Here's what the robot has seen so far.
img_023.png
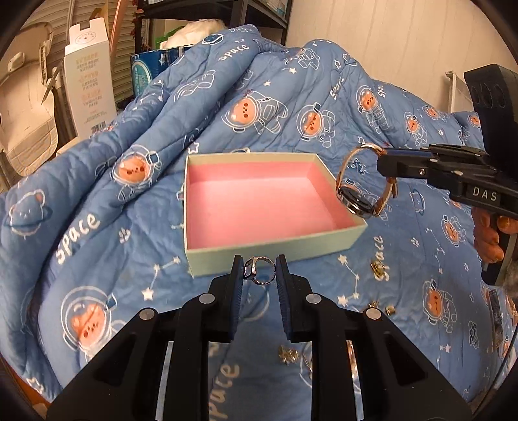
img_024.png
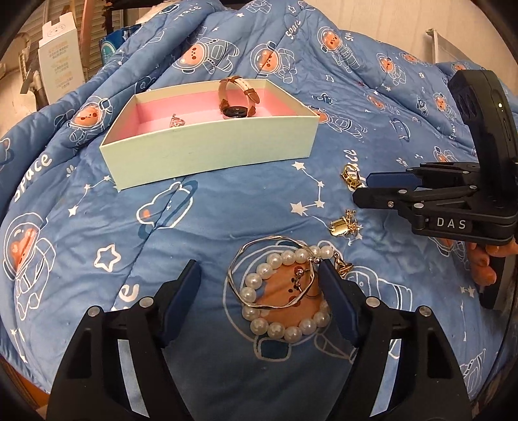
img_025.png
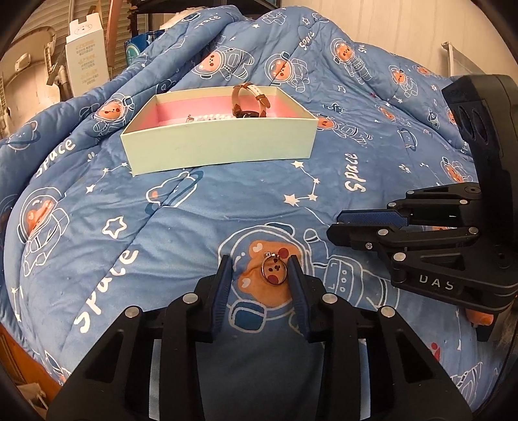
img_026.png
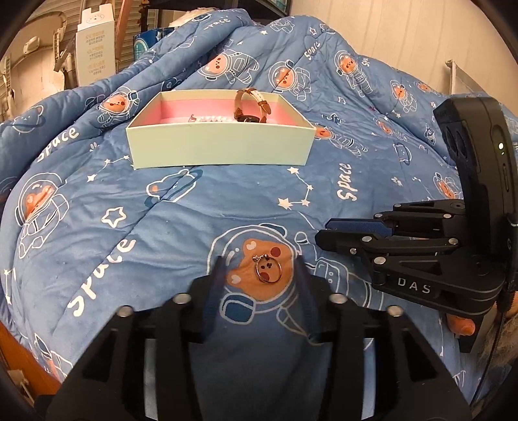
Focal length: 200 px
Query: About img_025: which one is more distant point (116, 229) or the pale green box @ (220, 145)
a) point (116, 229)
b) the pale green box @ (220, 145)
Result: b
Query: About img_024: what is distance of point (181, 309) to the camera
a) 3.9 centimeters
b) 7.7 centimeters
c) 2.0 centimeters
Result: b
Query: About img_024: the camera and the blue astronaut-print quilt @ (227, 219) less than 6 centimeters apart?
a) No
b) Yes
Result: a
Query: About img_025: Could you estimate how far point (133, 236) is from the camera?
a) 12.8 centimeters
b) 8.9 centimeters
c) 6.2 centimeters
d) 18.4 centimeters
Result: a
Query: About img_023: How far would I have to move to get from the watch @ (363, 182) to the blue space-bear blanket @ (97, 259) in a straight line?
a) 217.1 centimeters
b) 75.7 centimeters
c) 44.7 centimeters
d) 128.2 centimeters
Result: c
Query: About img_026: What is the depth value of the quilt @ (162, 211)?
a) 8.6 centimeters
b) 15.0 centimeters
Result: b
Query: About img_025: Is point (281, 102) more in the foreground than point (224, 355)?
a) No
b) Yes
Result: a
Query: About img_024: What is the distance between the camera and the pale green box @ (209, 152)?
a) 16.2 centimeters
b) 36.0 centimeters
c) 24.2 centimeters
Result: a
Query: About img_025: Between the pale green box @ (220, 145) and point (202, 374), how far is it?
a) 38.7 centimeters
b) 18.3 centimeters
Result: b
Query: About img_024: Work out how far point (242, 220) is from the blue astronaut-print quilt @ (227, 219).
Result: 1.1 centimeters.
